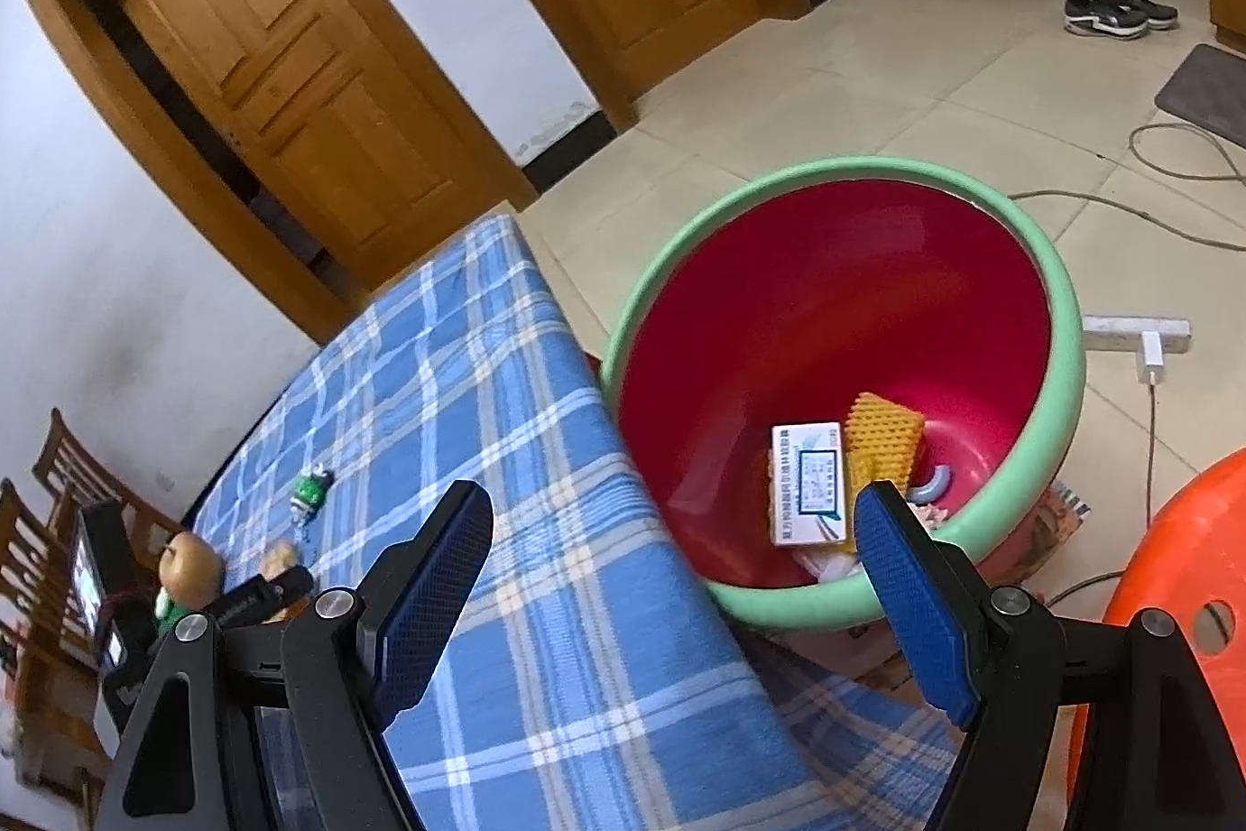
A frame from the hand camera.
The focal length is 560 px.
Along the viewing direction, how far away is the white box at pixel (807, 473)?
roughly 38.1 centimeters
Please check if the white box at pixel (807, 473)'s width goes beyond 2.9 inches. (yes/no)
no
